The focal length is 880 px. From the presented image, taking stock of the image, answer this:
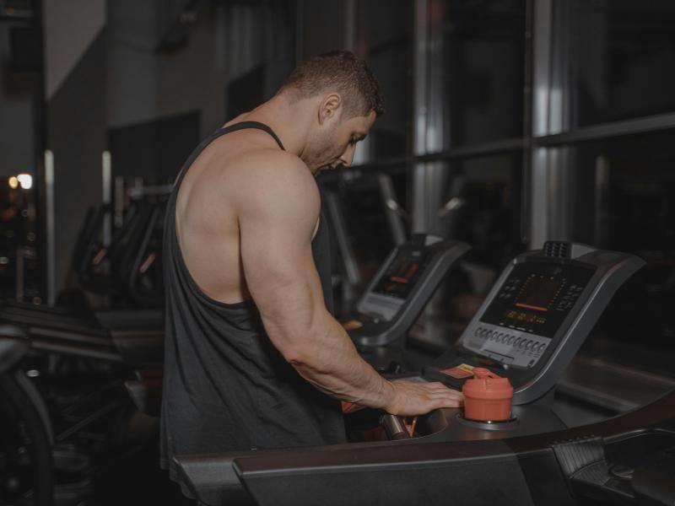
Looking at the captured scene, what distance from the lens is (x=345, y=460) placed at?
1.39 m

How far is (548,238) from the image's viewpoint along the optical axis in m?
3.41

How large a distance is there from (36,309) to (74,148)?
3.48 m

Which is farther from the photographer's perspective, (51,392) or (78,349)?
(51,392)

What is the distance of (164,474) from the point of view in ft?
13.1

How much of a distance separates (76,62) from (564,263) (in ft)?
21.5

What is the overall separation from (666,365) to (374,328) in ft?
3.37

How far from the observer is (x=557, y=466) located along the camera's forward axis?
1.50 meters

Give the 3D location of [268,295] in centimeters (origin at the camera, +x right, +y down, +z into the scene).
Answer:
(-13, 8, 161)

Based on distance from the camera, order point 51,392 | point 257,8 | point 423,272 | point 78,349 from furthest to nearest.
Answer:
point 257,8 > point 51,392 > point 78,349 > point 423,272

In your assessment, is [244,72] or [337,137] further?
[244,72]

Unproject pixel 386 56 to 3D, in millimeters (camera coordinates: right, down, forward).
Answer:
(312, -1247, 5566)

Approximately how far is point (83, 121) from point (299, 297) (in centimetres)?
671

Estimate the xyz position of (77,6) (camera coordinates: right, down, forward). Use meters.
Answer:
(-2.28, -2.16, 7.71)

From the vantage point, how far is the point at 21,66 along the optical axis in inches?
290

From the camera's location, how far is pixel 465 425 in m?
1.67

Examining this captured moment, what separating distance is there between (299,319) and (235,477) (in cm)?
33

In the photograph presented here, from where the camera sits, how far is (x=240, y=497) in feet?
4.74

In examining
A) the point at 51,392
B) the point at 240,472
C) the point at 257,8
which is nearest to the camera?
the point at 240,472

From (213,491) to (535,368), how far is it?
778 millimetres

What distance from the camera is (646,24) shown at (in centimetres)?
407

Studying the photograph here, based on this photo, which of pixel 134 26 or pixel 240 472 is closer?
pixel 240 472

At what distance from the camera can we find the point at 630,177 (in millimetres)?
3807
